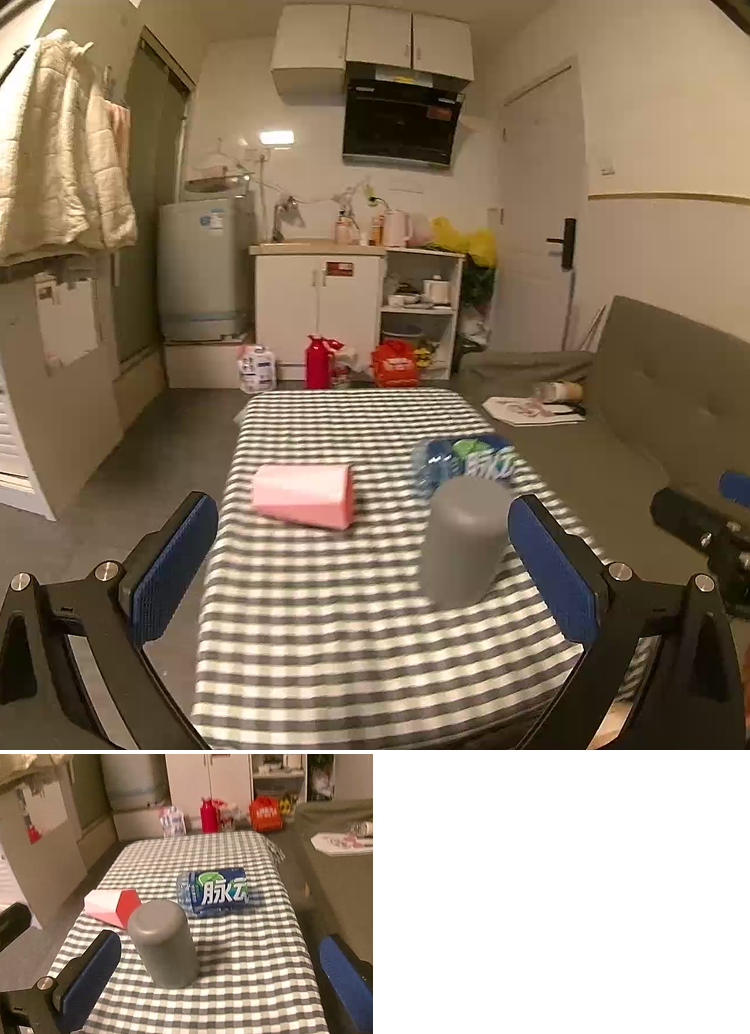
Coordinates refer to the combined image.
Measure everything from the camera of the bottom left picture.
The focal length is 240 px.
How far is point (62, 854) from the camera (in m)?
1.329
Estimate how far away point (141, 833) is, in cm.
207.5
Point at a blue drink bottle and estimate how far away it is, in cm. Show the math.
Pixel: (214, 892)
Edges: (177, 896), (249, 889)
Apparent size = sqrt((249 - 177)^2 + (896 - 889)^2) = 72 px
Actual size ≈ 11.5 cm
Distance = focal length * actual size / apparent size = 240 * 11.5 / 72 = 38.3 cm
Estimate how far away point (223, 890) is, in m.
0.366
